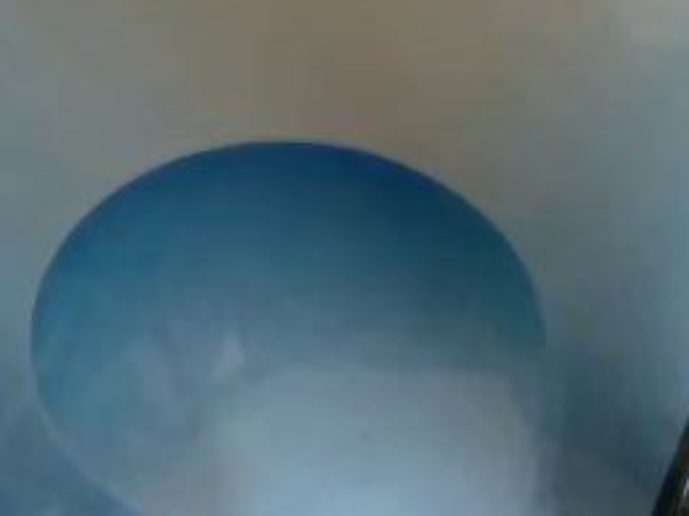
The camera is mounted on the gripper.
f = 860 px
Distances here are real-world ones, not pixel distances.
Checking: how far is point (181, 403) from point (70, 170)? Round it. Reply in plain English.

The Euclidean distance from point (181, 403) to point (70, 170) measures 0.02m.

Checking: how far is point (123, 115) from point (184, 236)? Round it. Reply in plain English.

The Euclidean distance from point (123, 115) to point (184, 236) measures 0.01m.

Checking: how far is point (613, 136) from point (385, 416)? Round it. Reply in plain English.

The Euclidean distance from point (613, 136) to point (385, 416) measures 0.03m.

